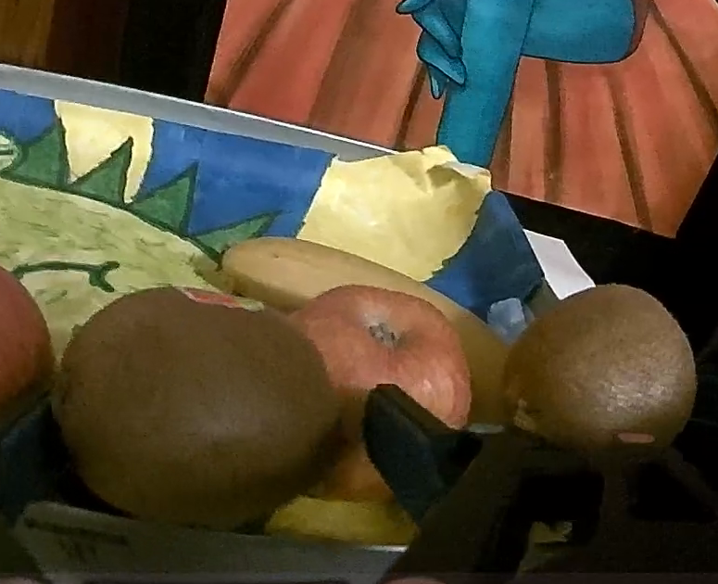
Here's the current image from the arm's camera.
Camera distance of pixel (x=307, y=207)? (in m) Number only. 0.359
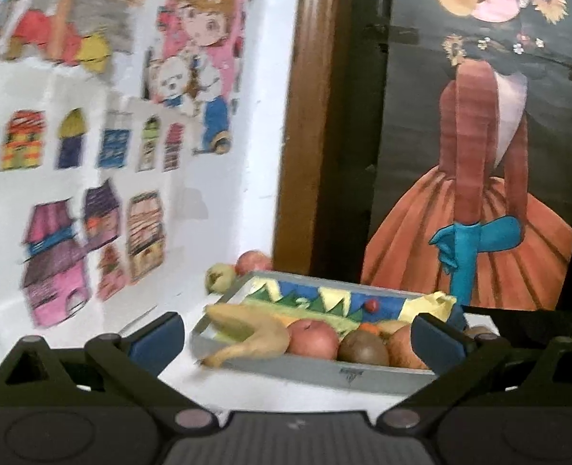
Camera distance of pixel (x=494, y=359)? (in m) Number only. 0.076
